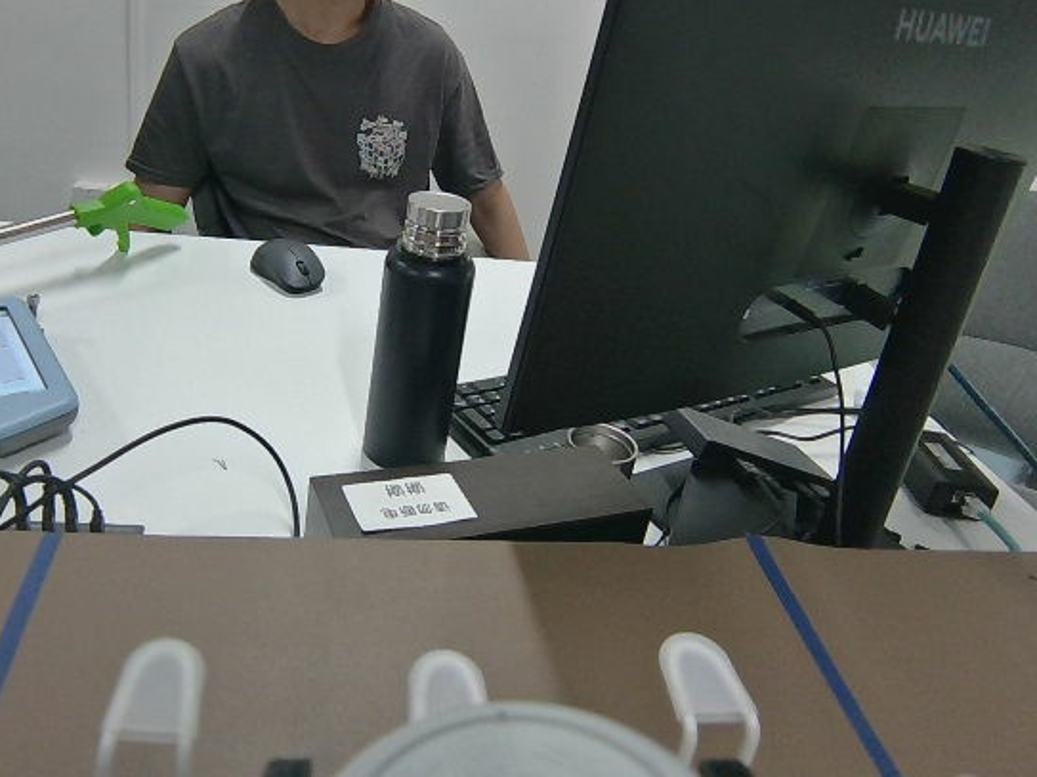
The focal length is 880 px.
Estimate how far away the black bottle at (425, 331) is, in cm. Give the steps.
True size: about 6.5 cm
Opposite edges: (379, 325), (462, 336)
Apparent size = sqrt((462 - 379)^2 + (336 - 325)^2) = 84 px
Depth = focal length * true size / apparent size = 880 * 6.5 / 84 = 68.1 cm
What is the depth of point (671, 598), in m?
0.481
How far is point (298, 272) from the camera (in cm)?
101.6
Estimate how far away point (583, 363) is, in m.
0.546
